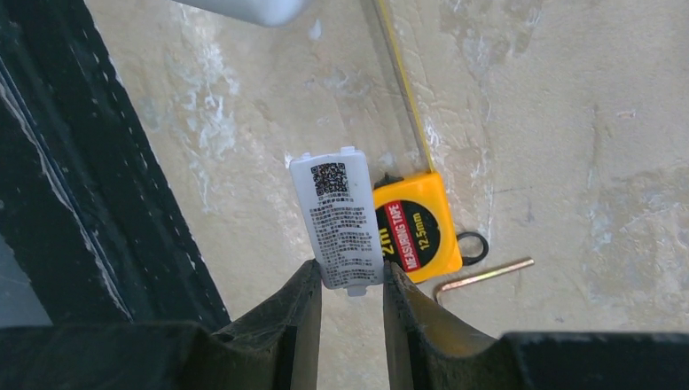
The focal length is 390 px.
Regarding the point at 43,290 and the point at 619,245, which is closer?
the point at 619,245

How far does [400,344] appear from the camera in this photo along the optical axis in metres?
0.086

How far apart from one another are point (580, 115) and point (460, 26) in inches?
3.12

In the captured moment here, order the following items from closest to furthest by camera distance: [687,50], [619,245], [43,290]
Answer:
1. [687,50]
2. [619,245]
3. [43,290]

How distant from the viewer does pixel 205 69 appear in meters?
0.208

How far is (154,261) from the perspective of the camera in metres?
0.237

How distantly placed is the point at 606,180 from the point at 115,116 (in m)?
0.275

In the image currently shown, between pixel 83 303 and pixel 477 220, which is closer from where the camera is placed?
pixel 477 220

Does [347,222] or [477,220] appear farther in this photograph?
[477,220]

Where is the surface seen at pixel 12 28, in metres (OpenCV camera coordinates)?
(-0.176, -0.088, 0.211)

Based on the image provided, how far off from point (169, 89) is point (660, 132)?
0.264 m

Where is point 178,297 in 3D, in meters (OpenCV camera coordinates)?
(-0.103, 0.064, 0.242)

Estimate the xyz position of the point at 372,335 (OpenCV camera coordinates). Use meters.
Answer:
(0.018, 0.087, 0.237)

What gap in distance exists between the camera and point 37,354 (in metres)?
0.032

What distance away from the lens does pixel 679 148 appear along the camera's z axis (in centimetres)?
19.9

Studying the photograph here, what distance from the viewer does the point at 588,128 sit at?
0.656 feet

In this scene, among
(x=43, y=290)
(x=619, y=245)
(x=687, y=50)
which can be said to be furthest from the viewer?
(x=43, y=290)

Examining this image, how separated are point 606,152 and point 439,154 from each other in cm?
9.1

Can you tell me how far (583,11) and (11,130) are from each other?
31.4 centimetres

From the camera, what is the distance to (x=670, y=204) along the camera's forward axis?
0.206 m

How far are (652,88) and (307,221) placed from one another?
19.5 cm

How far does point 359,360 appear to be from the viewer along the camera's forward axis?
24.2cm

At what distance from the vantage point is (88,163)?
22.6cm
